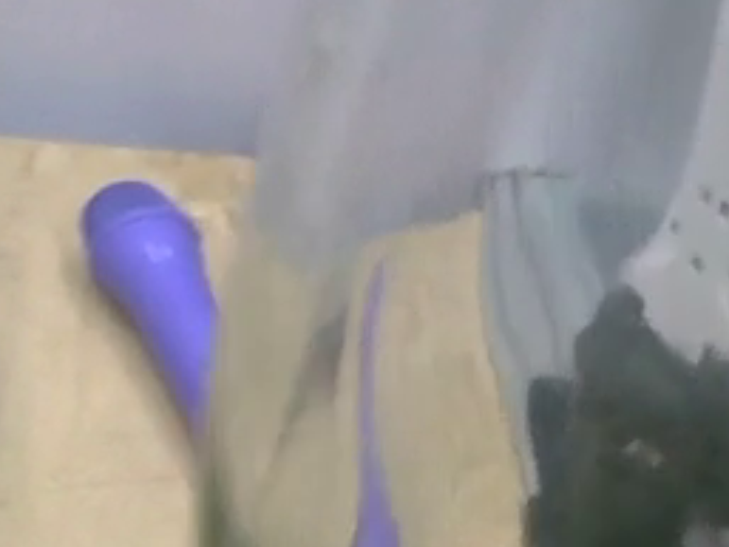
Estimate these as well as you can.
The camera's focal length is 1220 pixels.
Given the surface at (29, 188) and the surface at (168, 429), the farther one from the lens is the surface at (29, 188).
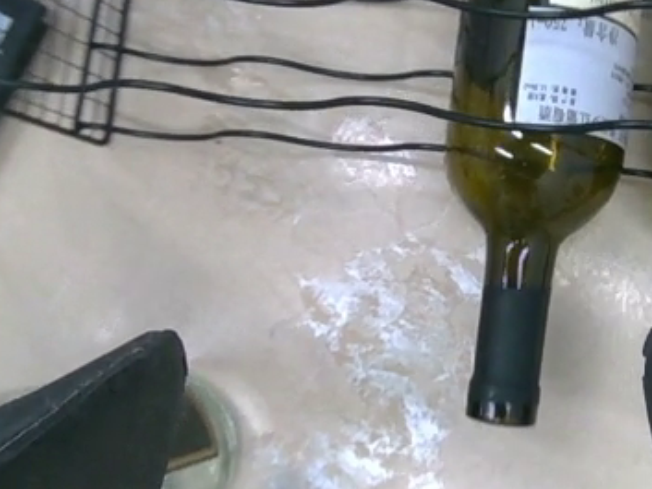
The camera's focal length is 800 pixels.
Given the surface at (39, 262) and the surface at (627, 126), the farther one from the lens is the surface at (39, 262).
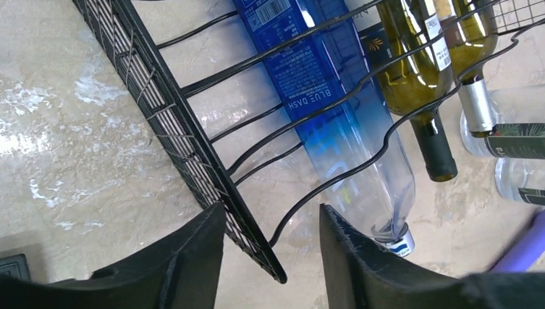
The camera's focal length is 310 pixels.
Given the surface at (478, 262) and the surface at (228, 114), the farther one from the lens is the surface at (478, 262).
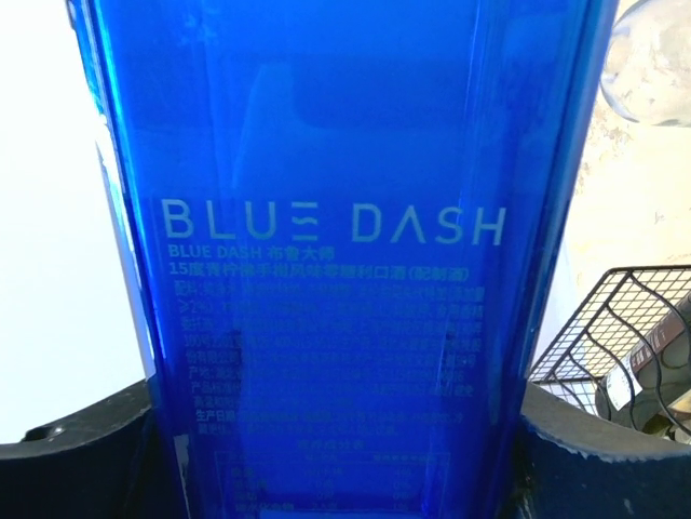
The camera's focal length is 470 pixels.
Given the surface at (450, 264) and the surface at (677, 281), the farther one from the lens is the surface at (677, 281).
